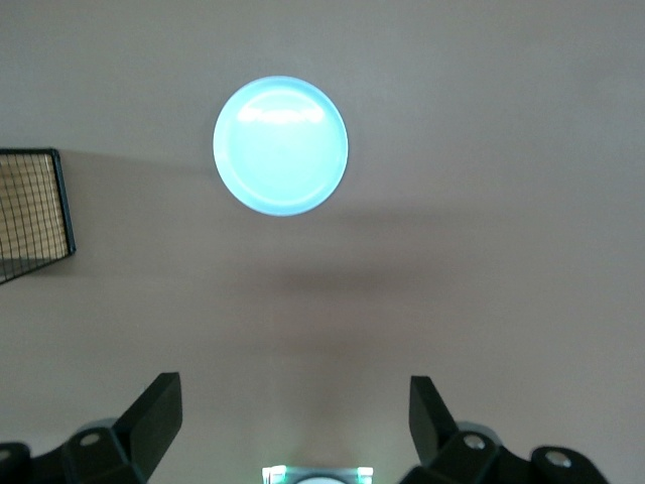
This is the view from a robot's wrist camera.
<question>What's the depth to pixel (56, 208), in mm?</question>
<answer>The camera is 566 mm from pixel (56, 208).</answer>
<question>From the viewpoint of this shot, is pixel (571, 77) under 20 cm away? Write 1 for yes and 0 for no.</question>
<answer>0</answer>
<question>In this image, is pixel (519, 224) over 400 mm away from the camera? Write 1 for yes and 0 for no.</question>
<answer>1</answer>
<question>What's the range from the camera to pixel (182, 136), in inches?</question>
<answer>I'd estimate 21.8 in.</answer>
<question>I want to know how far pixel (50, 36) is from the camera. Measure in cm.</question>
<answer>Pixel (50, 36) sits about 52.0 cm away.</answer>
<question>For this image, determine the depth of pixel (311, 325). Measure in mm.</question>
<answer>It's roughly 623 mm from the lens.</answer>
